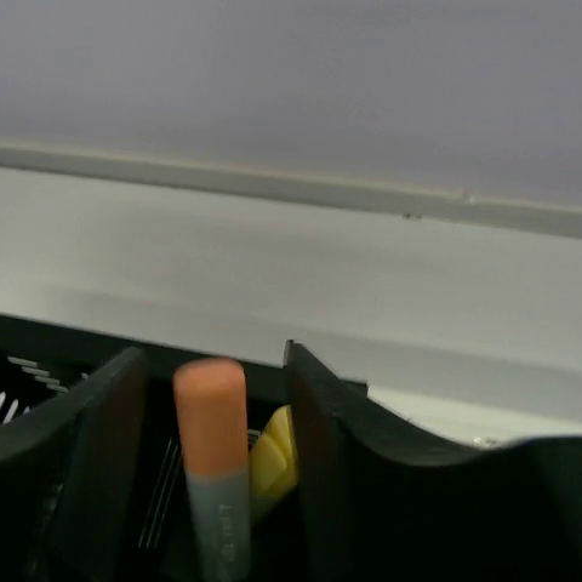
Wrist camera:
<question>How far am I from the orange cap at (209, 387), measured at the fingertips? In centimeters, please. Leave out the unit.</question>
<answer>1.4</answer>
